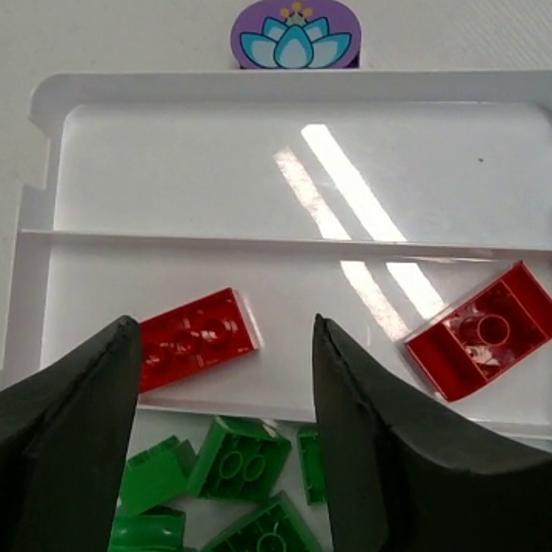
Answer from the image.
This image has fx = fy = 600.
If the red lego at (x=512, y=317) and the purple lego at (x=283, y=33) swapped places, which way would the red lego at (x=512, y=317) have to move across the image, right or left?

left

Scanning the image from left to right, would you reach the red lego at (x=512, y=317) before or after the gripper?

after

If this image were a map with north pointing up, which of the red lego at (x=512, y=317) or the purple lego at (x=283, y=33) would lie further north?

the purple lego

